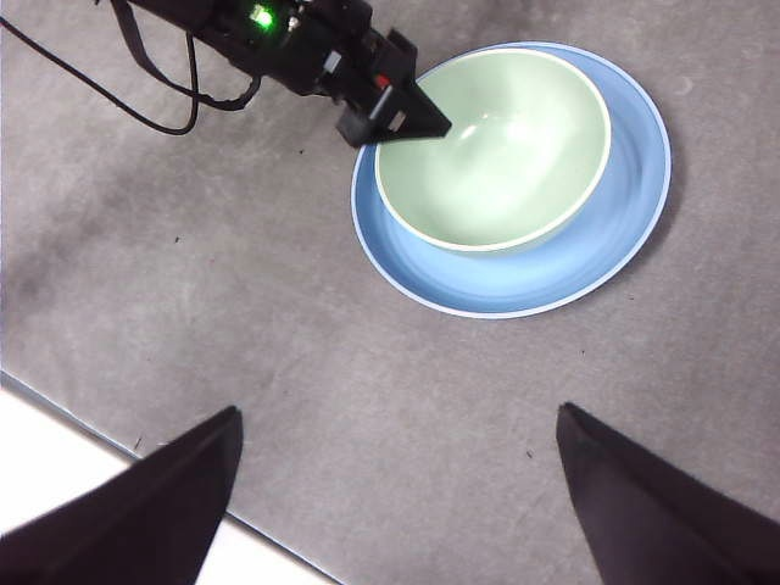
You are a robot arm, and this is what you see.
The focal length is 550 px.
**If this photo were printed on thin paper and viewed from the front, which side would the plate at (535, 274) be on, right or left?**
Right

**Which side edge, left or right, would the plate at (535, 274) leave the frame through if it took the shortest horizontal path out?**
Right

